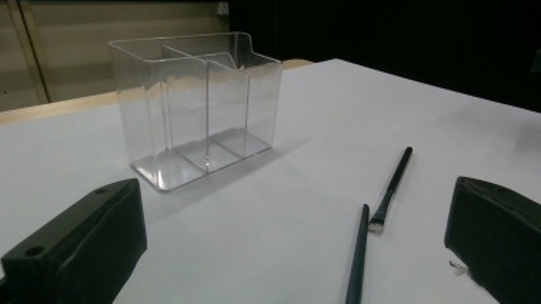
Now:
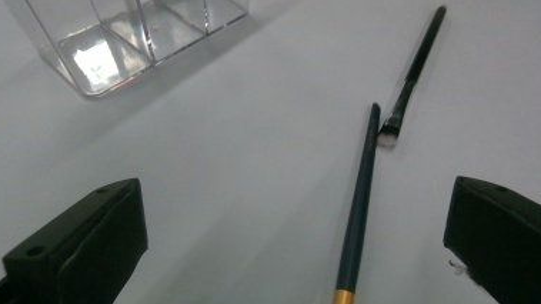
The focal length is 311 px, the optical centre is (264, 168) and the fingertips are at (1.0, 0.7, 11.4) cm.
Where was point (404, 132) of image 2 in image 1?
[388, 223]
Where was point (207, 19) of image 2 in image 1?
[244, 149]
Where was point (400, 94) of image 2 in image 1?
[383, 199]
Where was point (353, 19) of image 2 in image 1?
[345, 153]
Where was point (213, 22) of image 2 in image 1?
[247, 151]
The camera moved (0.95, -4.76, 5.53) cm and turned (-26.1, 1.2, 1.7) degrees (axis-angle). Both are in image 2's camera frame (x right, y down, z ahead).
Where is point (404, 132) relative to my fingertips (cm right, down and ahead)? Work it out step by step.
In image 1: (388, 223)
Lens distortion: small
Corrected for the turn = (388, 223) rotated by (26.1, -1.2, -1.7) degrees = (383, 75)
Parallax in y = 75 - 132 = -57 px
Pixels from centre = 75 - 168 = -93 px
Depth = (focal length · move down - pixels from centre · move ahead) / parallax = (311 · (-4.76) - (-93) · 5.53) / (-57) = (-1480.36 - (-514.29)) / (-57) = -966.07 / (-57) = 16.9 cm
Right of the camera = (x - centre x) · depth / focal length = (404 - 264) · 16.9 / 311 = 7.6 cm
Down from the camera = (y - centre y) · depth / focal length = (132 - 168) · 16.9 / 311 = -2.0 cm
From the fingertips = (right, down, depth) - fingertips = (7.6, -2.0, 16.9) - (1.0, 0.7, 11.4) = (6.6, -2.7, 5.5) cm
If I closed now, would that point be between the fingertips? no
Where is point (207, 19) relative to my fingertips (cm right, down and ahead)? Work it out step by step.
In image 1: (244, 149)
Lens distortion: small
Corrected for the turn = (244, 149) rotated by (26.1, -1.2, -1.7) degrees = (231, -8)
Parallax in y = -8 - 19 = -27 px
Pixels from centre = -8 - 168 = -176 px
Depth = (focal length · move down - pixels from centre · move ahead) / parallax = (311 · (-4.76) - (-176) · 5.53) / (-27) = (-1480.36 - (-973.28)) / (-27) = -507.08 / (-27) = 18.8 cm
Right of the camera = (x - centre x) · depth / focal length = (207 - 264) · 18.8 / 311 = -3.4 cm
Down from the camera = (y - centre y) · depth / focal length = (19 - 168) · 18.8 / 311 = -9.0 cm
From the fingertips = (right, down, depth) - fingertips = (-3.4, -9.0, 18.8) - (1.0, 0.7, 11.4) = (-4.4, -9.7, 7.4) cm
If I closed now, would that point be between the fingertips? no
